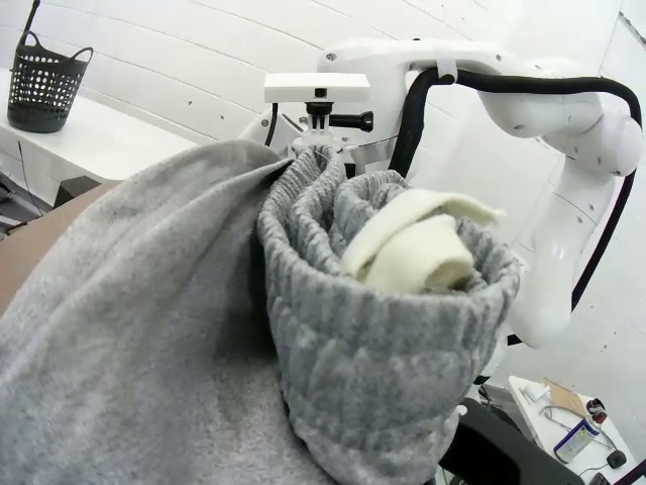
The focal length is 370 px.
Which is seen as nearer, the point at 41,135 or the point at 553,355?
the point at 41,135

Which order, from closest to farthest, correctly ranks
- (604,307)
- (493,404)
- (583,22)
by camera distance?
(493,404) → (583,22) → (604,307)

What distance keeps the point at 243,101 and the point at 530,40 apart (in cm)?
134.1

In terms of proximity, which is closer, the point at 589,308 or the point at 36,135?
the point at 36,135

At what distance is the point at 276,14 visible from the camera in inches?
52.96

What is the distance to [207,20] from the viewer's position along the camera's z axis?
1.324m

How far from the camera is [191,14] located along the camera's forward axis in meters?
1.305

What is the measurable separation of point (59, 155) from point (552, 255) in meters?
1.018

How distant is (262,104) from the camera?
4.899ft

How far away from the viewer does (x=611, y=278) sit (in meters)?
1.655

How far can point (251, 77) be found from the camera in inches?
56.76

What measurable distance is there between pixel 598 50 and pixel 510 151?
0.776 m

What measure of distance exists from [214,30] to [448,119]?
3.622 ft

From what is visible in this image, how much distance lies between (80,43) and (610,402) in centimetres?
413.4

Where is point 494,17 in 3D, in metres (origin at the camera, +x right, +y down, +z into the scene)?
(0.762, -1.013, 1.259)

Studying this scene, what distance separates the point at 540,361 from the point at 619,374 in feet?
2.975

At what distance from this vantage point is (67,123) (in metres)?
0.820

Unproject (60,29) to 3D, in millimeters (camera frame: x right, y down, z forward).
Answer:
(-1305, -1083, 1236)

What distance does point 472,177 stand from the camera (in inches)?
61.38

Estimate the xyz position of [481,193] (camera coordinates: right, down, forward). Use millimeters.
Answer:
(752, -251, 1588)

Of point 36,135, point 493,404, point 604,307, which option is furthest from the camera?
point 604,307

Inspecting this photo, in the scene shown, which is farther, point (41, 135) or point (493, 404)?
point (493, 404)

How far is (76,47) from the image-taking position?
128.9 centimetres
